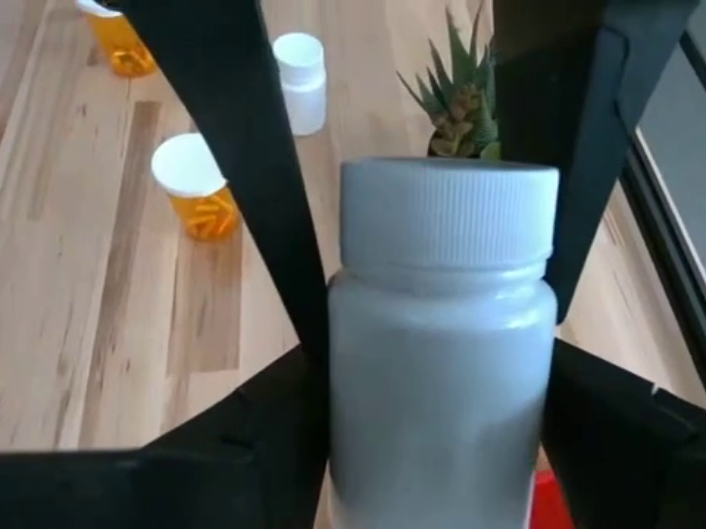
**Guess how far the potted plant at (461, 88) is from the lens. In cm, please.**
About 30.0cm

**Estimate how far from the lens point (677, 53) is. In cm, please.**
About 185.1cm

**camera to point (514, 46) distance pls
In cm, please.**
About 9.4cm

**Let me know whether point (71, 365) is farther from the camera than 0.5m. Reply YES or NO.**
NO

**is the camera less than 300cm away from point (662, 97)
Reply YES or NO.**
YES

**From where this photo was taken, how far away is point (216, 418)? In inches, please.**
About 2.7in

